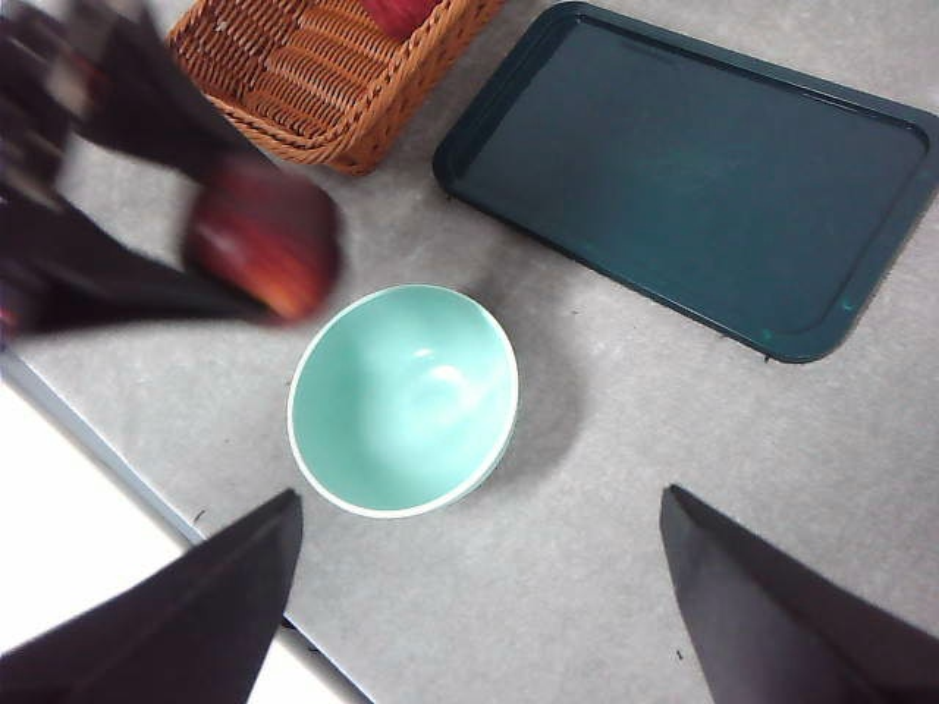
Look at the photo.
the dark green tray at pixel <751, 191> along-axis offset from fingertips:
28 cm
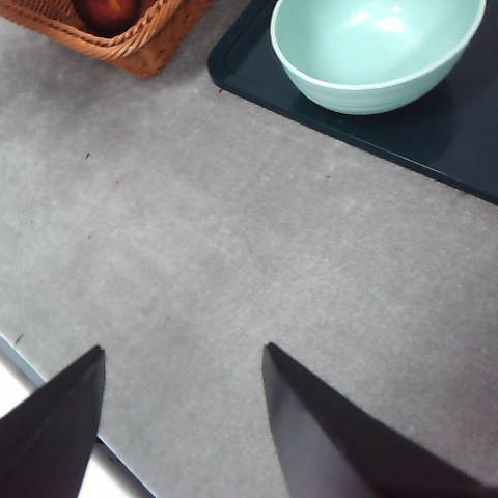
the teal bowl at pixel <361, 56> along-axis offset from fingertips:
26 cm
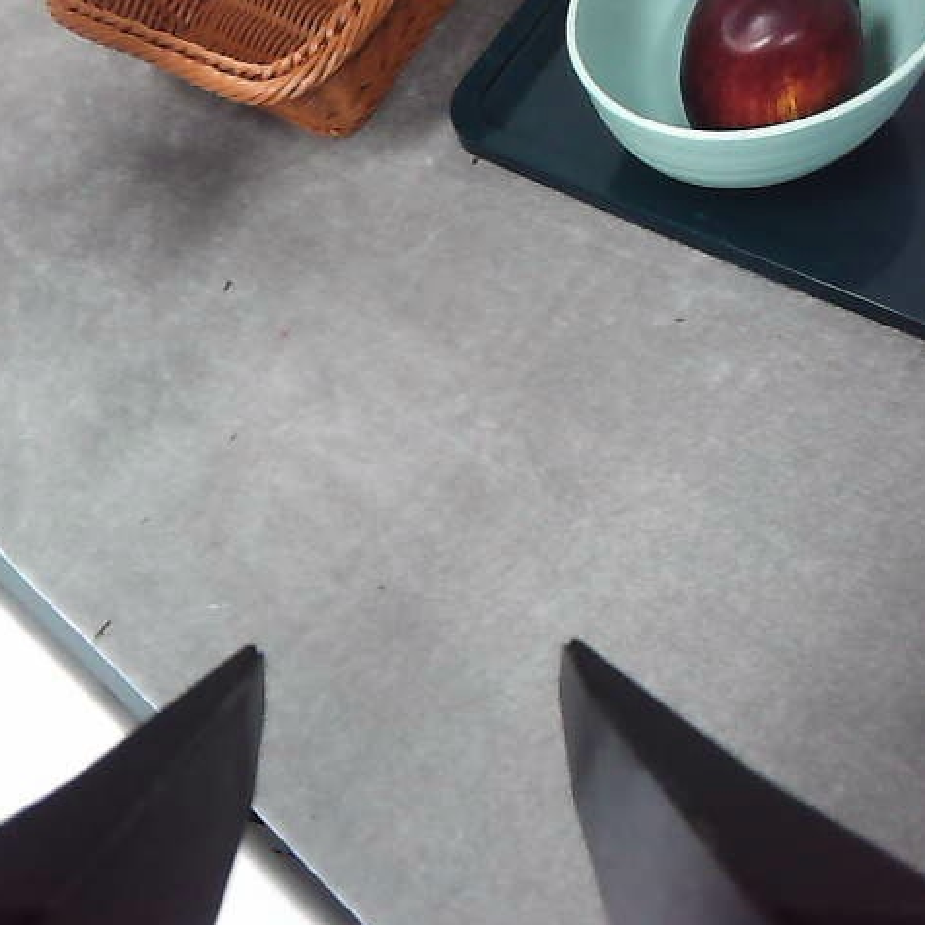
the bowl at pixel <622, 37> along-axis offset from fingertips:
25 cm
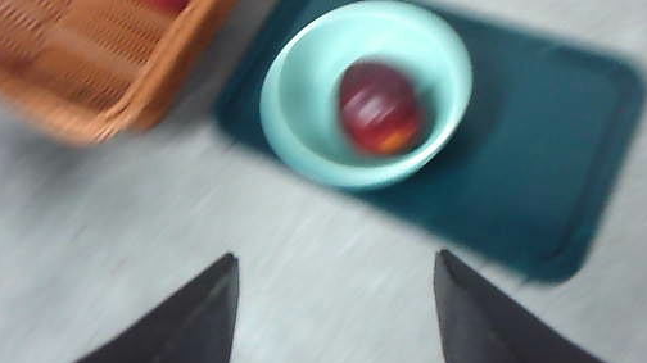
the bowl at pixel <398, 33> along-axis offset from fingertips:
27 cm
